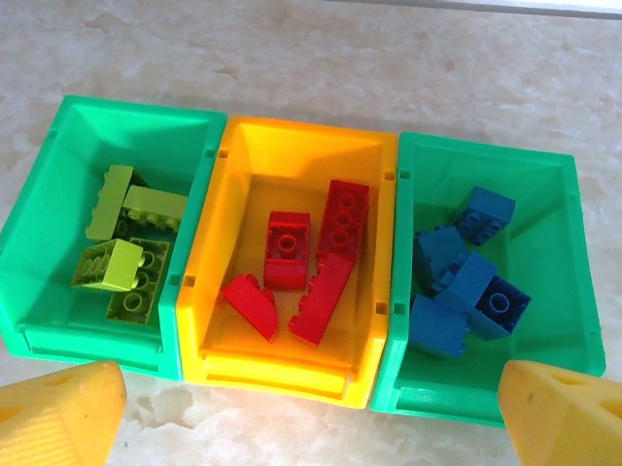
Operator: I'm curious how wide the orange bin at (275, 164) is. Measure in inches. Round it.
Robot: Roughly 5 inches.
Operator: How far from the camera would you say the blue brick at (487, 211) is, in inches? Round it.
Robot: Roughly 11 inches.
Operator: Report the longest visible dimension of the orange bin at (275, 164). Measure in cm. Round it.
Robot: Roughly 18 centimetres.
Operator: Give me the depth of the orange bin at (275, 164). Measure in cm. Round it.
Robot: Roughly 31 centimetres.
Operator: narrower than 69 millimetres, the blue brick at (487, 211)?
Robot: Yes.
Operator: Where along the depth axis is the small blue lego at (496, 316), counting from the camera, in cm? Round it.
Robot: Roughly 26 centimetres.
